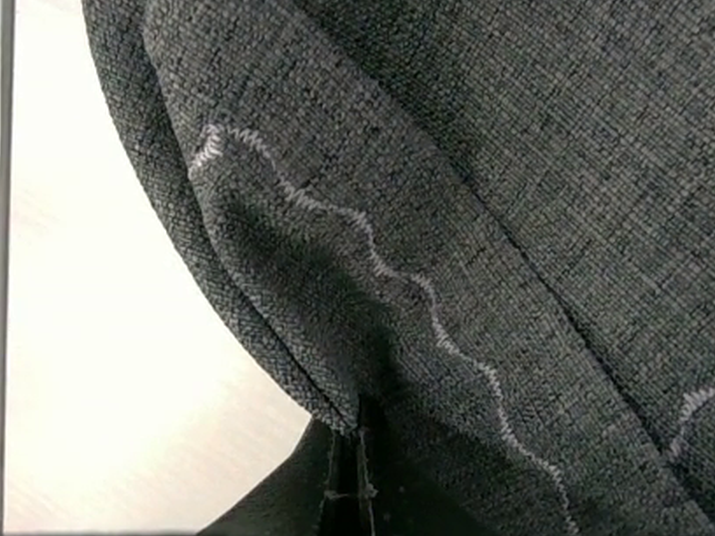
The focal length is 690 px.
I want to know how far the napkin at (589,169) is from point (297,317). Approx. 5.7 centimetres
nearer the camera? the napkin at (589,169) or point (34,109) The napkin at (589,169)
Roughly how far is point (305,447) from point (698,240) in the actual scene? Approx. 7.2 centimetres
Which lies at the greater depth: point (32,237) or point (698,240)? Point (32,237)
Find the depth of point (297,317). Approx. 12.8 centimetres
